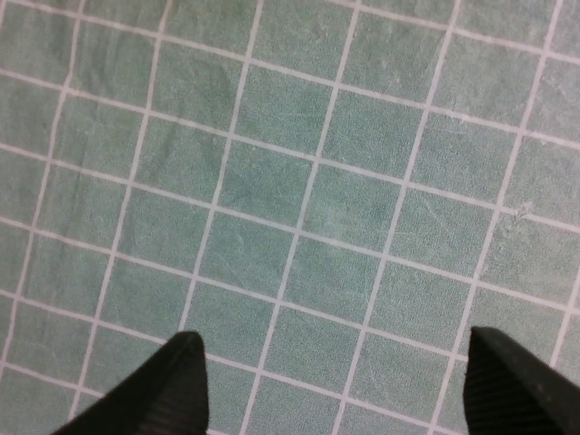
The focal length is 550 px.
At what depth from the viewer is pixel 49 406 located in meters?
0.324

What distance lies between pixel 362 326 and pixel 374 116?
0.371ft

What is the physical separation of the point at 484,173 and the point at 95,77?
21.7 cm

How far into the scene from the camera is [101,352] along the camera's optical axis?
31.8 cm

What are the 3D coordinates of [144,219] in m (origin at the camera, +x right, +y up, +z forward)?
(-0.081, -0.001, 0.311)

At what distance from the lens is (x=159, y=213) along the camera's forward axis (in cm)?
30.9

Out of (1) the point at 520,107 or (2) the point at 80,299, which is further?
(2) the point at 80,299

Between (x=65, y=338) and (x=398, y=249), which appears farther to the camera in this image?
(x=65, y=338)

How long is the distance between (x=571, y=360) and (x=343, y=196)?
0.146 m

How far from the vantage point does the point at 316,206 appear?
0.296 m

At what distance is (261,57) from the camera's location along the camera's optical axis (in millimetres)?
296

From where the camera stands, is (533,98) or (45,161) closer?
(533,98)

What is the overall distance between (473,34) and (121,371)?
266 mm

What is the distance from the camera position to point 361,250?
29.3 centimetres

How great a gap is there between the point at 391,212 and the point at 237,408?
139mm

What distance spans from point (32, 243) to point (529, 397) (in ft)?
0.988

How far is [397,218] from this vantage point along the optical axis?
0.290 metres

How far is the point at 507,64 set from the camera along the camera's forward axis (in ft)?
0.914

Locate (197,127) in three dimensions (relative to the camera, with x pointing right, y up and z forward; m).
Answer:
(-0.050, 0.049, 0.304)

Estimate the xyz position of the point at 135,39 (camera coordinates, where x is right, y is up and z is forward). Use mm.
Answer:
(-84, 97, 306)

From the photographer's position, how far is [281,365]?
0.302m
